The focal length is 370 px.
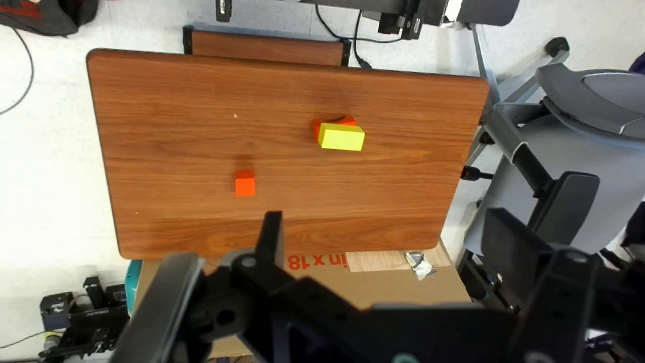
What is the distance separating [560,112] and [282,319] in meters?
0.94

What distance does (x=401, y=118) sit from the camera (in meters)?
0.60

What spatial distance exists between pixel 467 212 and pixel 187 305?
5.570ft

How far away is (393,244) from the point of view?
0.74 meters

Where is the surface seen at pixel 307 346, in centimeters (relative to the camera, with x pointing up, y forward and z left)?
(-4.1, 9.2, 0.4)

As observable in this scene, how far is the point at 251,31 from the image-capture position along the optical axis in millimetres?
1163

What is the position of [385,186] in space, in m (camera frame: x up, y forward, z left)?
(-0.008, 0.660, -0.111)

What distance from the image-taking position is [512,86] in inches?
53.89

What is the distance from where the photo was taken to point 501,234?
147 mm

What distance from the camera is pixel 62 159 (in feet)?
4.14

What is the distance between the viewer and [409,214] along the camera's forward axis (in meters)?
0.71

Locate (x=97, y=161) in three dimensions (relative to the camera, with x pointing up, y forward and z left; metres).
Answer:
(0.074, 1.284, 0.784)

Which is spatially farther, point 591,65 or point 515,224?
point 591,65

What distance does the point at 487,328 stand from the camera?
0.09m

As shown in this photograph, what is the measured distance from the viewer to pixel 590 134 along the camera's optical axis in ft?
2.55

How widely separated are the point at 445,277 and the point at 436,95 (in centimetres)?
38.9

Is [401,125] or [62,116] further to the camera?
[62,116]

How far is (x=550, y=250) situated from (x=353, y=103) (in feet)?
1.54

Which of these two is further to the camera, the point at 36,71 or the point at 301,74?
the point at 36,71

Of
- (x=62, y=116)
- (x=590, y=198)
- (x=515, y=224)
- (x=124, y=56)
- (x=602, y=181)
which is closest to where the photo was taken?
(x=515, y=224)

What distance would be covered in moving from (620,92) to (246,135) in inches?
34.20

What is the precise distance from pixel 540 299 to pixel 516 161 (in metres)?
0.77

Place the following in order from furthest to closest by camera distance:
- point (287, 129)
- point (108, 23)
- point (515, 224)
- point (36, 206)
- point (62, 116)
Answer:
point (36, 206), point (62, 116), point (108, 23), point (287, 129), point (515, 224)
